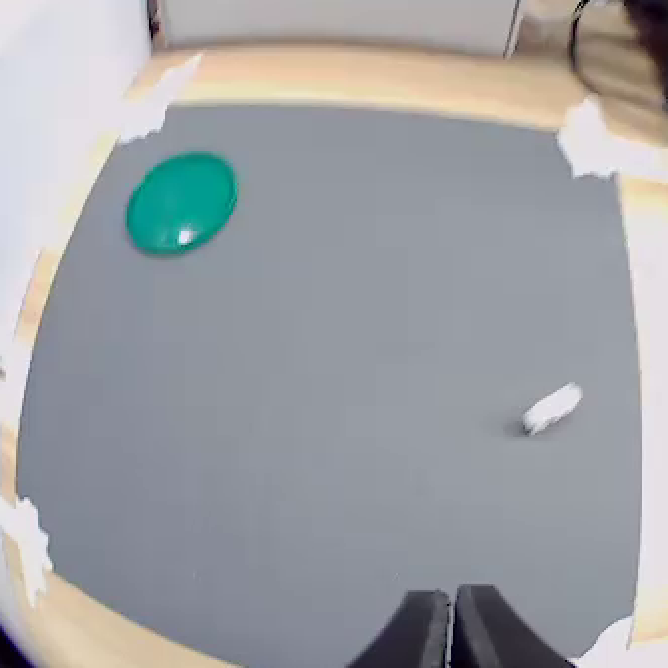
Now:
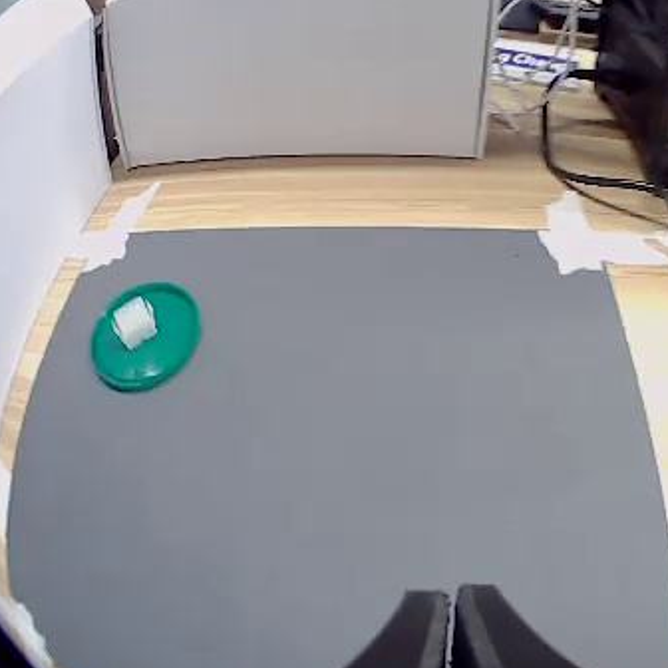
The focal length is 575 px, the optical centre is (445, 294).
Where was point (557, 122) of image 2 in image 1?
[585, 33]
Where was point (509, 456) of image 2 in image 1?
[509, 338]
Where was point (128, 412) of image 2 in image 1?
[156, 280]
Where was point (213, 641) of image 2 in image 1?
[220, 509]
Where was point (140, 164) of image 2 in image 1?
[181, 37]
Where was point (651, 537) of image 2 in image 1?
[626, 438]
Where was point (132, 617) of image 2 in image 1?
[141, 491]
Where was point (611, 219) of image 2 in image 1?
[626, 128]
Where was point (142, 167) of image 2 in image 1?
[183, 41]
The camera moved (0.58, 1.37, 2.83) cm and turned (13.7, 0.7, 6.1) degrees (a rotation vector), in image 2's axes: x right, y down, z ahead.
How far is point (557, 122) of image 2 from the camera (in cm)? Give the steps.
In image 1: (585, 33)
Lens distortion: too large to triangulate
Estimated depth: about 51.1 cm
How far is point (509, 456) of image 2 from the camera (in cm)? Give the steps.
In image 1: (509, 338)
Lens distortion: too large to triangulate
Estimated depth: about 26.3 cm
